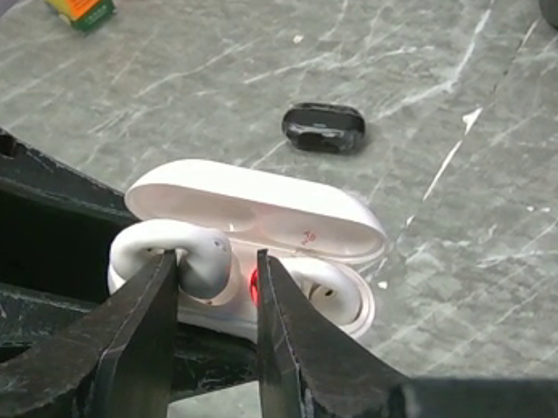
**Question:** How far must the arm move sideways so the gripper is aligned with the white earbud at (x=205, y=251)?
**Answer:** 0.002 meters left

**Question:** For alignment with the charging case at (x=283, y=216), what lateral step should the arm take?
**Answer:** 0.016 meters right

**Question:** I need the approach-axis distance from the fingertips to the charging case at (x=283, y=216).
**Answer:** 0.011 meters

